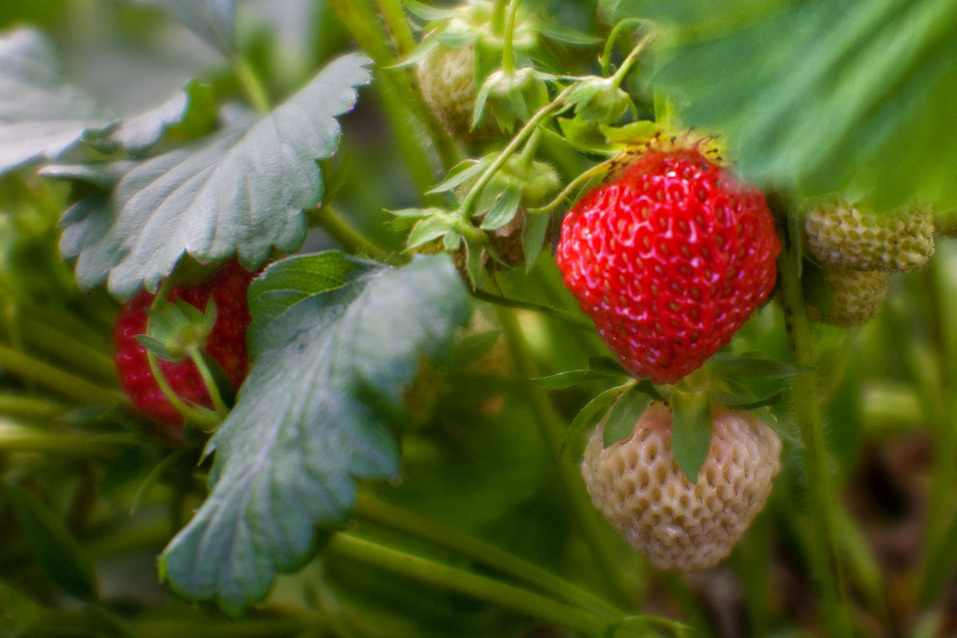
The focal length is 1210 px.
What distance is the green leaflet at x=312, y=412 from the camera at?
About 17 cm.
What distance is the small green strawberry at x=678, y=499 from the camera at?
About 18 cm.
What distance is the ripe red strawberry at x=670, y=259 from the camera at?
About 17 cm.
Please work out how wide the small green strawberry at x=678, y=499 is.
About 3 cm.
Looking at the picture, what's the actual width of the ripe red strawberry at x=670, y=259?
About 3 cm.
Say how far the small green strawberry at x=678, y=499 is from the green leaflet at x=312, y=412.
About 6 cm.
